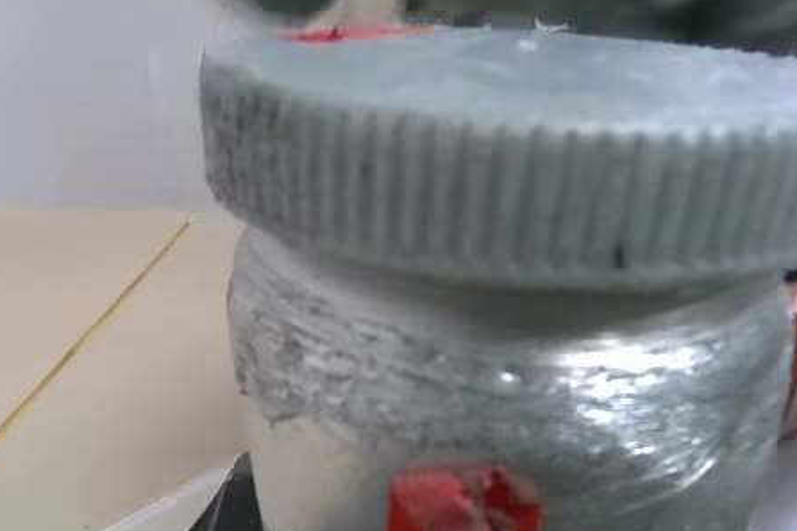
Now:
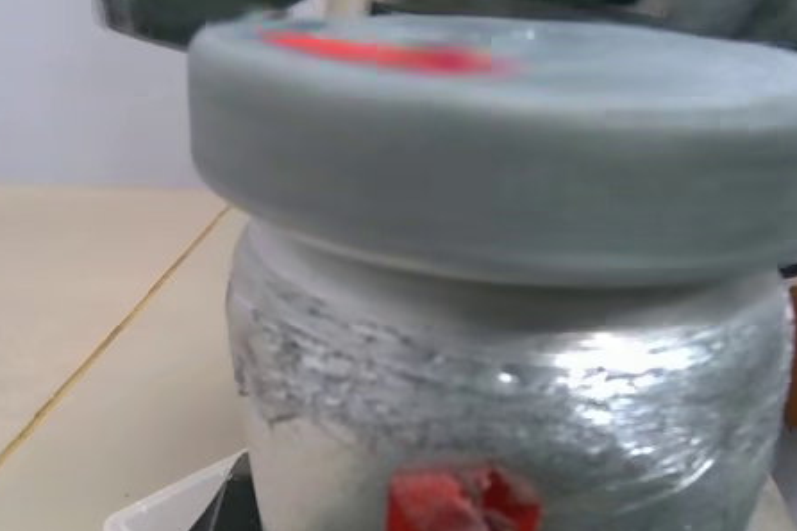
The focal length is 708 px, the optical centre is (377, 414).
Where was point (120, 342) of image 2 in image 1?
[71, 368]
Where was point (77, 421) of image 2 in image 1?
[25, 451]
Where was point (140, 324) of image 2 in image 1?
[92, 349]
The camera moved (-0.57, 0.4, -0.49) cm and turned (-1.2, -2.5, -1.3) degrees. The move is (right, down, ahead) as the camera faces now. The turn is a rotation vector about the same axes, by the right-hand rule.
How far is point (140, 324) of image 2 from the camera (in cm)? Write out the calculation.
Match in image 1: (92, 349)
Lens distortion: small
With the camera's turn undone = (92, 349) rotated by (1.2, 2.5, 1.3) degrees = (128, 329)
Parallax in x = 128 − 140 = -12 px
Pixels from centre = 128 − 377 = -249 px
Depth = (focal length × move right − pixels from centre × move ahead) ÷ parallax = (708 × (-0.57) − (-249) × (-0.49)) ÷ (-12) = (-403.56 − 122.01) ÷ (-12) = -525.57 ÷ (-12) = 43.8 cm
